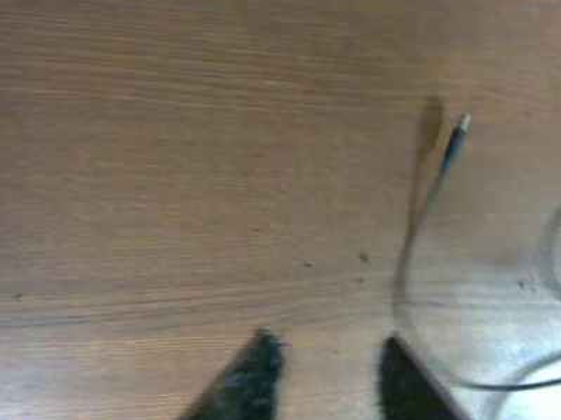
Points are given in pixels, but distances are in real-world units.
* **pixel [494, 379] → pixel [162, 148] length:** 34.4 cm
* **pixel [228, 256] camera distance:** 36.3 cm
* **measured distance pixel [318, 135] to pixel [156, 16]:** 14.7 cm
